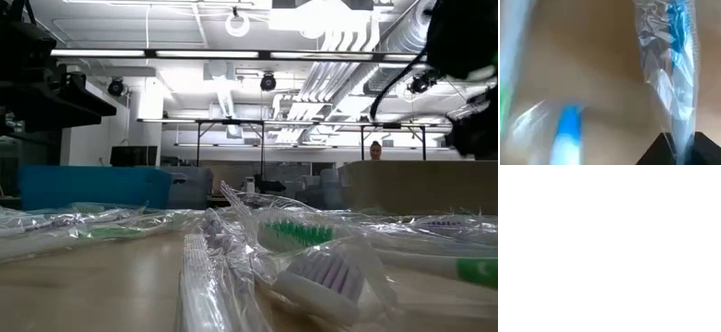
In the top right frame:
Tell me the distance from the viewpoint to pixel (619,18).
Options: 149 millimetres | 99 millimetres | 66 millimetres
99 millimetres
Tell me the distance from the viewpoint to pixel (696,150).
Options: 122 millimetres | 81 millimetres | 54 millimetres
81 millimetres
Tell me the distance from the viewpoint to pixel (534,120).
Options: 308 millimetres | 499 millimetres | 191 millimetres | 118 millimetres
118 millimetres
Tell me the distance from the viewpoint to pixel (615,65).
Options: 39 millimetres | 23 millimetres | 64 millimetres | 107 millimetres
107 millimetres
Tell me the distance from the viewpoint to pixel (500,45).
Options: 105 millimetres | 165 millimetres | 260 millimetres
105 millimetres
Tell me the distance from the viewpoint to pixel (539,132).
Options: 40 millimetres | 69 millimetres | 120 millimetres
120 millimetres
